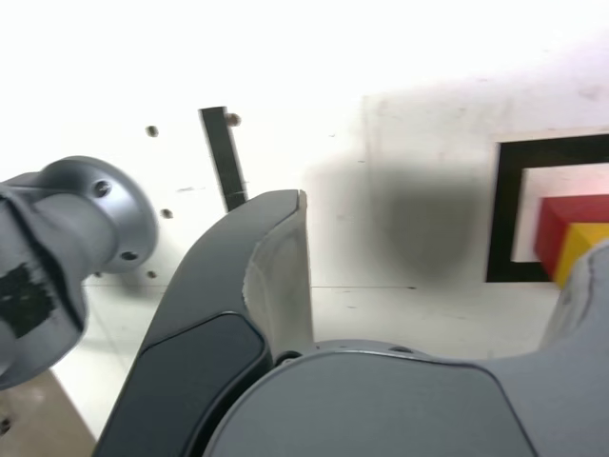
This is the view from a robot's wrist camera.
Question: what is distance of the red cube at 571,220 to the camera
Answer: 20.8 cm

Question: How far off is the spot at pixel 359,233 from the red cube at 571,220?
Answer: 12.9 cm

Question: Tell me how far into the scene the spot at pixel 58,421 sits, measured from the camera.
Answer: 196.3 cm

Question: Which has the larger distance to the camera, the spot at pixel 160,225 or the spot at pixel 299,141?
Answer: the spot at pixel 160,225

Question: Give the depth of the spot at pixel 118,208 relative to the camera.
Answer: 28.5 cm

